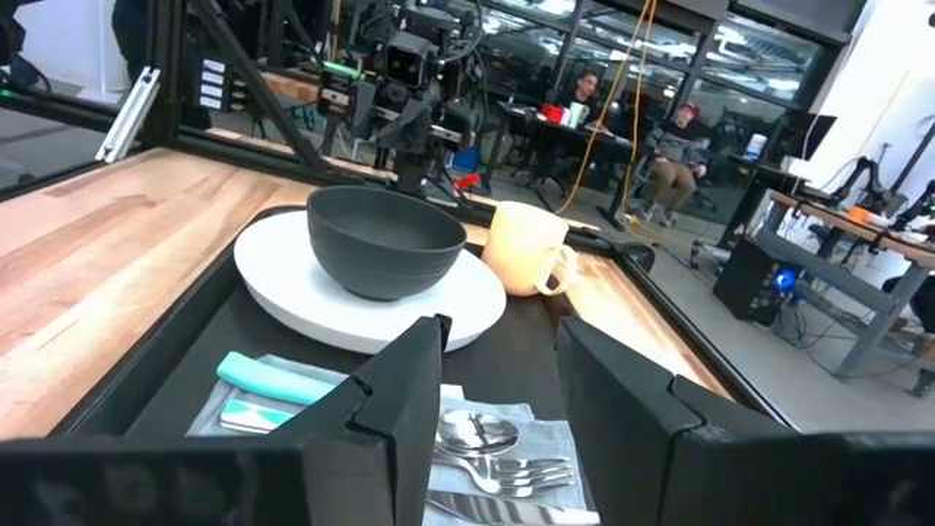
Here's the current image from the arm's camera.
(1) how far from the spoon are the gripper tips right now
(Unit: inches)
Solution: 9.1 inches
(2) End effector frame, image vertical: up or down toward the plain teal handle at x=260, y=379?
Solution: down
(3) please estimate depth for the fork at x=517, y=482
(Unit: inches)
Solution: 11.7 inches
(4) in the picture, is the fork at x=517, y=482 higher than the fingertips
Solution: no
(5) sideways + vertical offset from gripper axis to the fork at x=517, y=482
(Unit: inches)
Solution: right: 0.9 inches; down: 7.0 inches
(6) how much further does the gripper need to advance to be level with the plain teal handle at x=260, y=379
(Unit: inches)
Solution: 6.2 inches
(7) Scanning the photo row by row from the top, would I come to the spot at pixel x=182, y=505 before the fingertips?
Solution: no
